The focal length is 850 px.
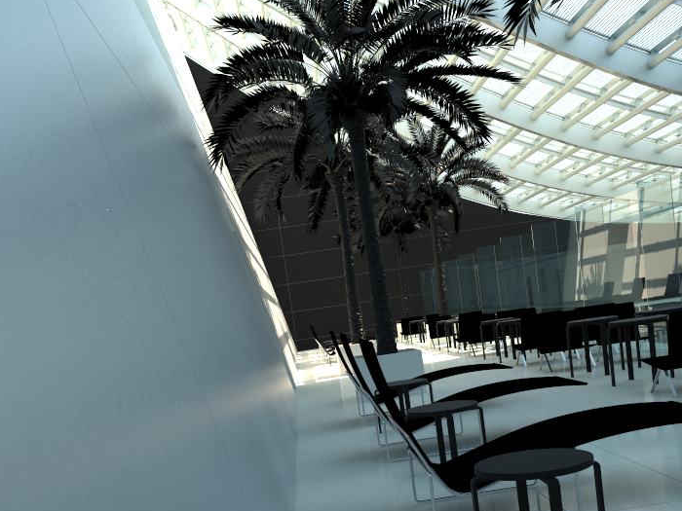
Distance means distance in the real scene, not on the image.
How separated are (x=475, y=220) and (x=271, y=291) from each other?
12315 millimetres

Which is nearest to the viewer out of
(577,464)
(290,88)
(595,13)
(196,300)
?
(577,464)

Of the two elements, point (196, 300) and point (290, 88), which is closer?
point (196, 300)

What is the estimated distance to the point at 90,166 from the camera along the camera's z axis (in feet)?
10.6

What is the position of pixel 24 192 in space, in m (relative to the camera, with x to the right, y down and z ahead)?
(-0.77, -0.15, 2.14)

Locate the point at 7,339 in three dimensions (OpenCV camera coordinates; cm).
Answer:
(-61, 15, 156)

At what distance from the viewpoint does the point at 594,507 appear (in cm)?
479

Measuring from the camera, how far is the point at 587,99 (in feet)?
78.8

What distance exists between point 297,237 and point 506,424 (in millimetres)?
29871

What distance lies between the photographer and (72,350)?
1952 mm

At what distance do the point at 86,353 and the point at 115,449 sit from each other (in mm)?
255

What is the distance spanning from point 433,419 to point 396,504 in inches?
68.1

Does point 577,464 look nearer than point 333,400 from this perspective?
Yes

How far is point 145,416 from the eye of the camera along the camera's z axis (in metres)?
2.41

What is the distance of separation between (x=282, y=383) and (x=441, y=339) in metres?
15.2

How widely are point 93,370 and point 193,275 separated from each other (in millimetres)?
3328

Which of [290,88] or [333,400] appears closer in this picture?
[333,400]

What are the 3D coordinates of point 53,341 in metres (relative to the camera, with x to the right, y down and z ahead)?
(-0.62, 0.18, 1.83)

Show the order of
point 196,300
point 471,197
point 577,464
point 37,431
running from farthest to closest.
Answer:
point 471,197 > point 196,300 > point 577,464 > point 37,431

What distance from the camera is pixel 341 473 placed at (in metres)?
6.97

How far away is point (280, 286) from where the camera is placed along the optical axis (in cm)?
3772

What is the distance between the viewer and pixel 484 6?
12311 mm

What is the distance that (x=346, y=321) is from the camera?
3776 centimetres
